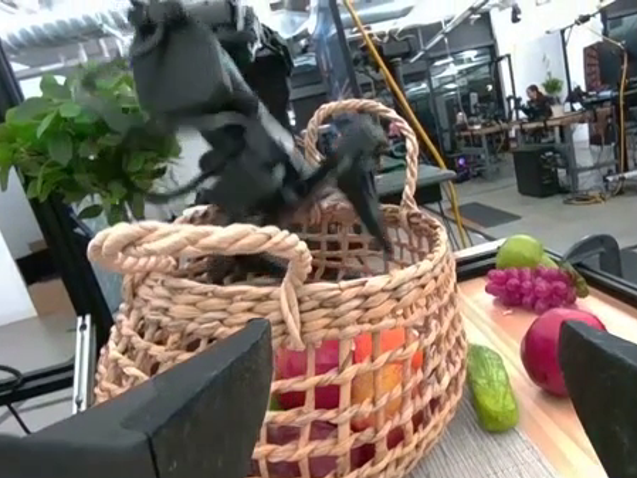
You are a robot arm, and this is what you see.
**Along the direction of approach, how far does the red apple located at (542,335) lie ahead of the tips in inches? Tell me briefly.**
10.7 inches forward.

**What translation, sideways and vertical only, points the jaws at the small cucumber located at (488,376) in inches? Tell me briefly.**
Jog 3.4 inches right and 7.5 inches down.

**What is the up/down distance the TCP must travel in the tool frame to align with the red apple located at (542,335) in inches? Tell me briefly.**
Looks like 6.2 inches down.

**What's the depth to the small cucumber located at (488,376) in inches? Tell me briefly.**
About 16.3 inches from the camera.

**left or right of the jaws: the red apple located at (542,335)
Tell me briefly.**
Right.

